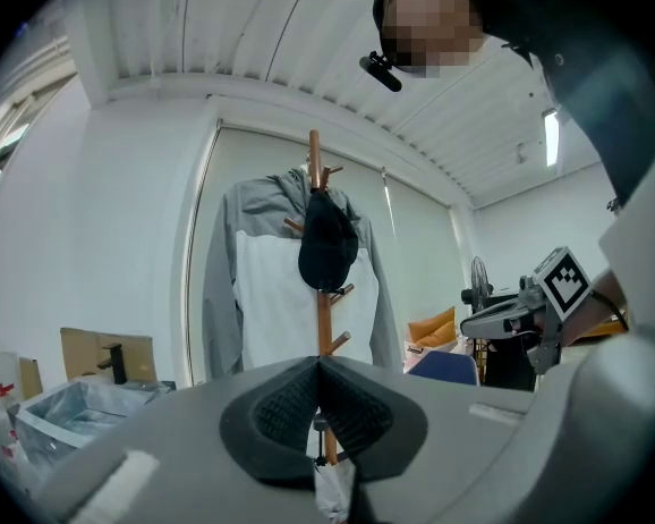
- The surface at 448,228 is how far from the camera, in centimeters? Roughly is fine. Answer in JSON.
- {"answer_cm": 253}
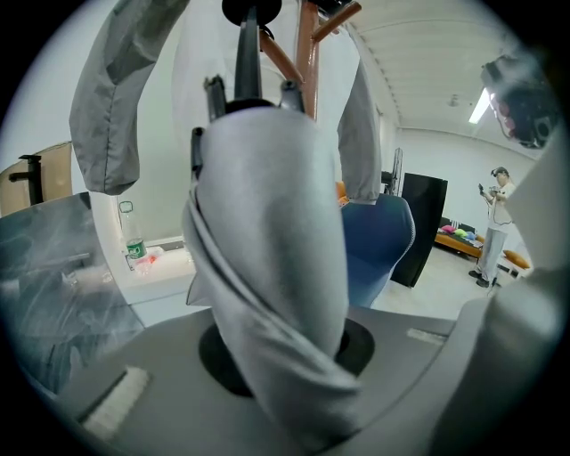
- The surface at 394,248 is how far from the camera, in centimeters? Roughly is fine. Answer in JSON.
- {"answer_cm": 57}
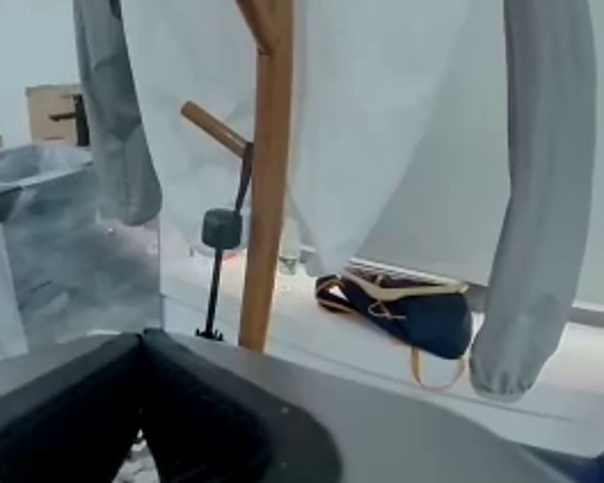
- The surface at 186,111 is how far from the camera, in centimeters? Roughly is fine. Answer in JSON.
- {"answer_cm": 31}
